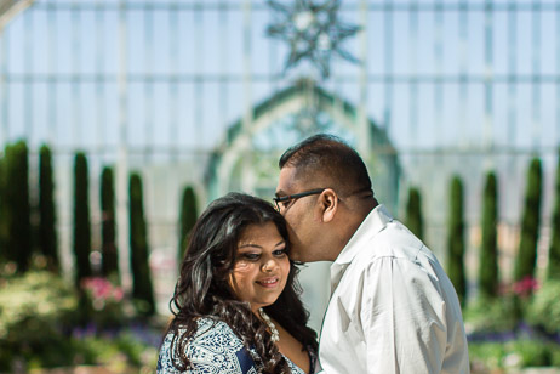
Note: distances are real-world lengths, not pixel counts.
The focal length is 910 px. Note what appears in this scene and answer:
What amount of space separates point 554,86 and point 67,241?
38.7 ft

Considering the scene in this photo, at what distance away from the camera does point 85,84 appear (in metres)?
20.2

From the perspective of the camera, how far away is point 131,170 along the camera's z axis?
786 inches

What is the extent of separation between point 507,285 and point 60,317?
8.82 metres

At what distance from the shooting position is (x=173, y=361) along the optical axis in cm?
206

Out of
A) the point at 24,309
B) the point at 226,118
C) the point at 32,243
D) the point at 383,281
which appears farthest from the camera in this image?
the point at 226,118

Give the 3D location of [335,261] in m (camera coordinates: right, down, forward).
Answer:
(0.14, 0.19, 2.29)

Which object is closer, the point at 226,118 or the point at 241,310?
the point at 241,310

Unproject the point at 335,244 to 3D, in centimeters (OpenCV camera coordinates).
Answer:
(14, 15, 232)

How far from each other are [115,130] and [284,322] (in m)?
18.0

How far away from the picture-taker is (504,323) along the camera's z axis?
16.4 meters

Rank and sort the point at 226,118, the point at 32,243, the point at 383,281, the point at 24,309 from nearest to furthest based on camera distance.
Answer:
the point at 383,281 → the point at 24,309 → the point at 32,243 → the point at 226,118

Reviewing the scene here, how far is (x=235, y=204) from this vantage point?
219 cm

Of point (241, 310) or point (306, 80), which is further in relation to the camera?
point (306, 80)

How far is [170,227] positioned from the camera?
20.2 meters

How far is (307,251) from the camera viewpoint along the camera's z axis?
231cm

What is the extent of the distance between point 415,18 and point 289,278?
18288 mm

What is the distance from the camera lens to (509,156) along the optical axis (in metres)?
19.9

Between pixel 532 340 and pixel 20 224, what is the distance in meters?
8.93

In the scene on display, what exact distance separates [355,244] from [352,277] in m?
0.11

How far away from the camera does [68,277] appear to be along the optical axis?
17.4 meters

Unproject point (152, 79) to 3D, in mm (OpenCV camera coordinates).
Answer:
(-2756, -2293, 20112)
